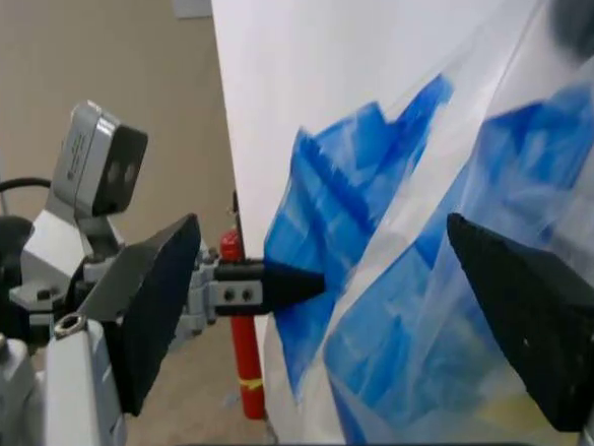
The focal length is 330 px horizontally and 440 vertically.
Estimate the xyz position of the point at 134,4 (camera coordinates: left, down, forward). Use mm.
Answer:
(966, -972, 1904)

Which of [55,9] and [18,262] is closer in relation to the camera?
[18,262]

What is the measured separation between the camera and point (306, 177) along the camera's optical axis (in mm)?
171

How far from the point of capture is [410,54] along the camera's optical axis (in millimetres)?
321

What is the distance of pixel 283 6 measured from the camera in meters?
0.52

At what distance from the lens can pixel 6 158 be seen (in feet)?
5.68

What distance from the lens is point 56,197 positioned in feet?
0.56

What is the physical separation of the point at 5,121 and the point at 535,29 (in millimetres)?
2325

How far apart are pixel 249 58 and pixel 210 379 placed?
92.0cm

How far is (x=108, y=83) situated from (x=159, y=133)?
0.35m

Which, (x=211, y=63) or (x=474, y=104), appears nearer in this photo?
(x=474, y=104)

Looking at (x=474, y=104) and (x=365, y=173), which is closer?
(x=365, y=173)

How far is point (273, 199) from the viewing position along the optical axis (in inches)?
25.73

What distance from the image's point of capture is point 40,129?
177.7 centimetres

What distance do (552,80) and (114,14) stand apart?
7.364 ft

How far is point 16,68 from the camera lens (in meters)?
1.72

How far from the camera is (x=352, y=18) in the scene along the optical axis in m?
0.39

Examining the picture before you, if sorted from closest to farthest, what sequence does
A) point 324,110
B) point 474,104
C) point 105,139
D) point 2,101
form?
1. point 105,139
2. point 474,104
3. point 324,110
4. point 2,101

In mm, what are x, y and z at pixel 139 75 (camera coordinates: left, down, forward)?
(951, -666, 1942)

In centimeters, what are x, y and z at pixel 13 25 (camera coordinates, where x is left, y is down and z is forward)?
(152.5, -79.5, 170.2)

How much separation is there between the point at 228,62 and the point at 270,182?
276mm

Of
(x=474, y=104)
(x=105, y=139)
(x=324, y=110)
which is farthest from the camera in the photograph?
(x=324, y=110)

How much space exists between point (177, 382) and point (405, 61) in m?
1.24
